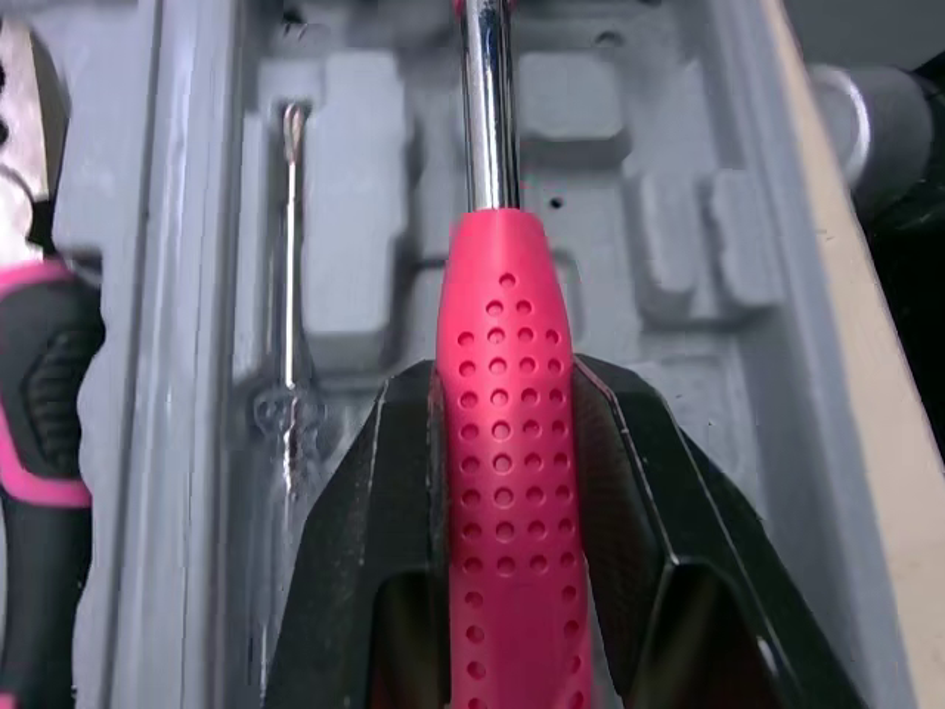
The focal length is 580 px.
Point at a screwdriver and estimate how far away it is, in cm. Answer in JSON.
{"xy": [520, 638], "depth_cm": 8.1}
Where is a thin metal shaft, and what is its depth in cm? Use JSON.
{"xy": [490, 136], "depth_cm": 11.0}
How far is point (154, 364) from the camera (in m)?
0.101
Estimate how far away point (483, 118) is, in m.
0.111
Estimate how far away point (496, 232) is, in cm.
10.1
